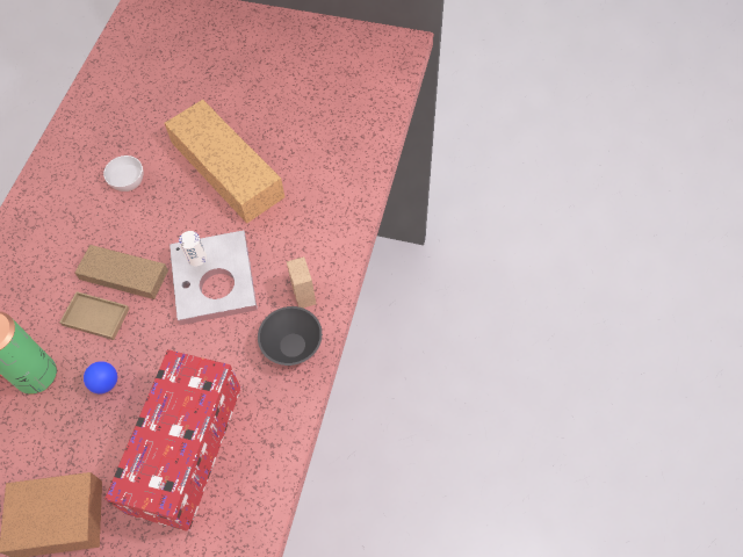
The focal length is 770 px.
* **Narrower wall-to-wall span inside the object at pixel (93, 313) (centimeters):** 4.4
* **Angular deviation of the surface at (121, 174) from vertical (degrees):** 89
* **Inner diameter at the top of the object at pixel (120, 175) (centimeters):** 5.3
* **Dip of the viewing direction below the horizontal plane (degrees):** 61
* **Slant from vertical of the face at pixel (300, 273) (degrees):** 90
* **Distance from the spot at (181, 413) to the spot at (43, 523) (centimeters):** 18.9
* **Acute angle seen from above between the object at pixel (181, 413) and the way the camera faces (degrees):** 17
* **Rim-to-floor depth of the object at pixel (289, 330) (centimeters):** 3.1
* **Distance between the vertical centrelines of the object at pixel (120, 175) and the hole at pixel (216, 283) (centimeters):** 23.8
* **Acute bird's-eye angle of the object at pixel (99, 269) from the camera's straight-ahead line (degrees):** 71
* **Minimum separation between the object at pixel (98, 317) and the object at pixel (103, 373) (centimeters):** 4.0
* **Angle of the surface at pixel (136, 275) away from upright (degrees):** 90
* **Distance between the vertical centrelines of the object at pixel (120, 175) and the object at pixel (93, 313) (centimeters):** 22.3
